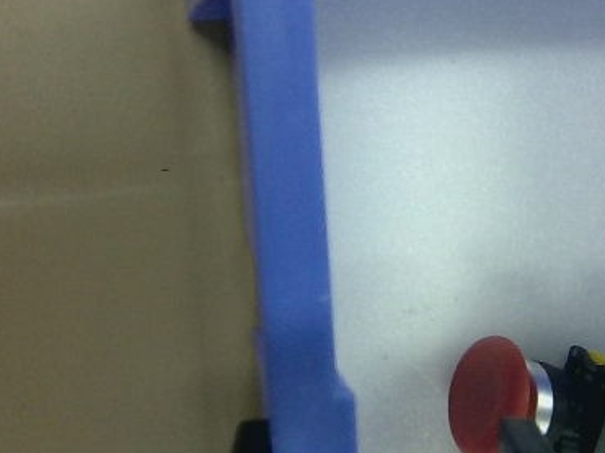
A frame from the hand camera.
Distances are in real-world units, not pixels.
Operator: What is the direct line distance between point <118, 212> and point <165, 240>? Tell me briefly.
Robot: Close to 1.8 centimetres.
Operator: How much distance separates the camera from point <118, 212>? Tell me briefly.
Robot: 25.0 centimetres.
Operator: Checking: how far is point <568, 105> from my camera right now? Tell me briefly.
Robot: Somewhere near 27.2 centimetres.
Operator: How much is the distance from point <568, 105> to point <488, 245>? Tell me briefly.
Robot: About 5.9 centimetres.
